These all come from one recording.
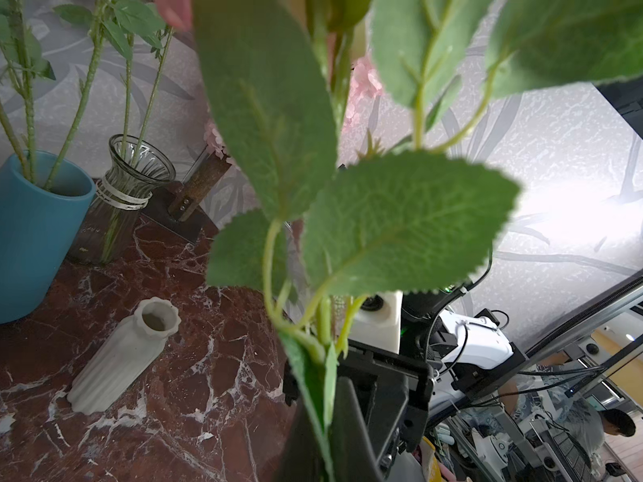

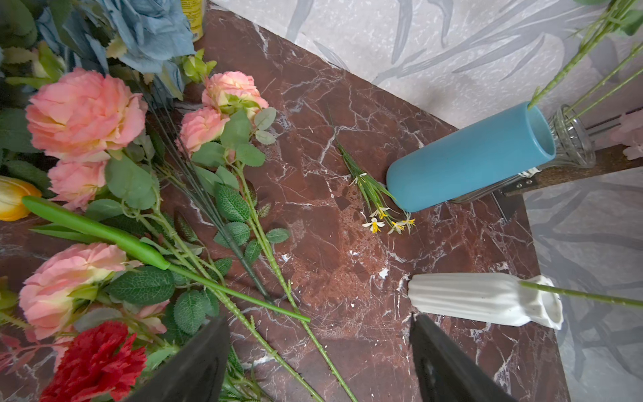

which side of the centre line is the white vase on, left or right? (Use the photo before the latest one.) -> Left
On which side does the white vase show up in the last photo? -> Right
